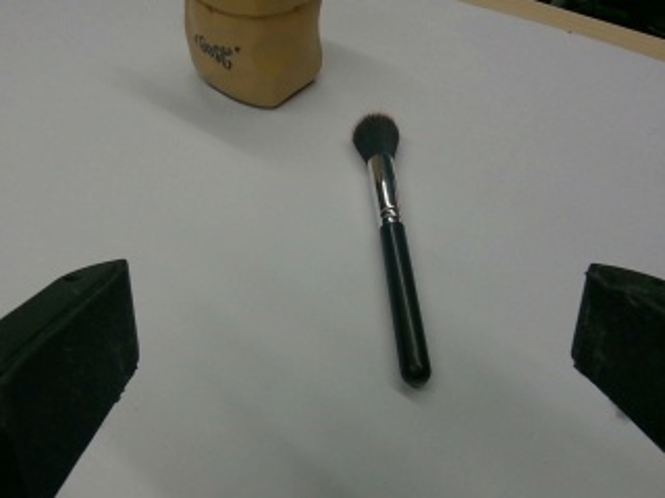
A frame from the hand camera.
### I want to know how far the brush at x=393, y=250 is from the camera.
~20 cm.

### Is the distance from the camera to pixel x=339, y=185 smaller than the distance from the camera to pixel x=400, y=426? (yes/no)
No.

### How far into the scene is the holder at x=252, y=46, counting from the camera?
~24 cm.

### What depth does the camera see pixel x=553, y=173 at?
~25 cm.

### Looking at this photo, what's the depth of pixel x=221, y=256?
~21 cm.

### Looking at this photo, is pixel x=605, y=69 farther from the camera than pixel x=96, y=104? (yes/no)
Yes.

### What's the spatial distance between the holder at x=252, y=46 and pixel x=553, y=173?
~18 cm.

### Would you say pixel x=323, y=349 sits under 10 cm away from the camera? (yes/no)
No.

